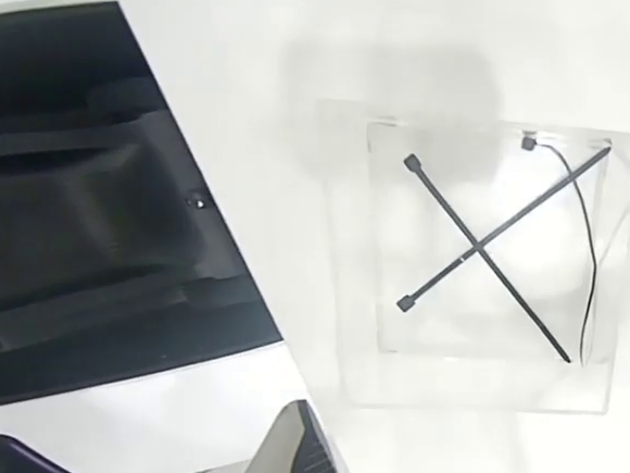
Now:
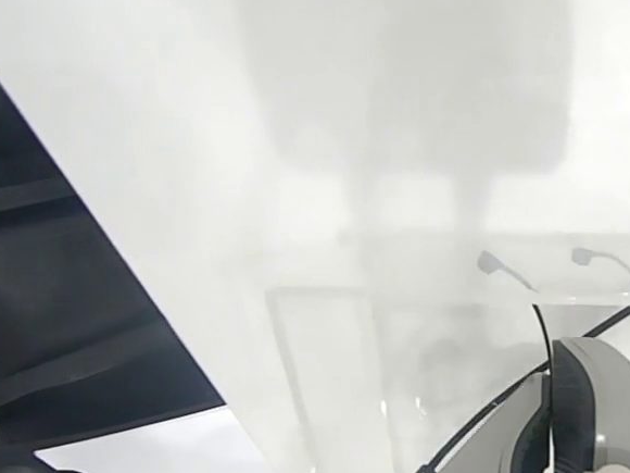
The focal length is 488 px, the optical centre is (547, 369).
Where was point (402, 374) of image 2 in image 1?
[388, 233]
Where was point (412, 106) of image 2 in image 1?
[410, 15]
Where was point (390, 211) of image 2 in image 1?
[388, 95]
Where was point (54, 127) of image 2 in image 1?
[137, 4]
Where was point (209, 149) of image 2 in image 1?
[255, 33]
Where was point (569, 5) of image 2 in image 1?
out of view
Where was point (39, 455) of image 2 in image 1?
out of view
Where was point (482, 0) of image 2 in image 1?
out of view
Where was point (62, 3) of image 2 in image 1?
out of view
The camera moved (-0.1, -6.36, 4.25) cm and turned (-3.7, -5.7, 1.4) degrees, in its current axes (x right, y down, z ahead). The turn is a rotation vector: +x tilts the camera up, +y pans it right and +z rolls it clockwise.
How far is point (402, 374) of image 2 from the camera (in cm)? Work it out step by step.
Same point in image 1: (388, 233)
Lens distortion: small
Without the rotation = (388, 233) rotated by (3.7, 5.7, -1.4) degrees = (434, 206)
Disparity in y = 206 - 374 = -168 px
Pixels from centre = 206 - 369 = -163 px
Depth = (focal length * move down - pixels from centre * move ahead) / disparity = (488 * (-6.36) - (-163) * 4.25) / (-168) = (-3103.68 - (-692.75)) / (-168) = -2410.93 / (-168) = 14.4 cm
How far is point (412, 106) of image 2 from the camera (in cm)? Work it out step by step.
Same point in image 1: (410, 15)
Lens distortion: small
Without the rotation = (410, 15) rotated by (3.7, 5.7, -1.4) degrees = (447, -23)
Disparity in y = -23 - 106 = -129 px
Pixels from centre = -23 - 369 = -392 px
Depth = (focal length * move down - pixels from centre * move ahead) / disparity = (488 * (-6.36) - (-392) * 4.25) / (-129) = (-3103.68 - (-1666)) / (-129) = -1437.68 / (-129) = 11.1 cm
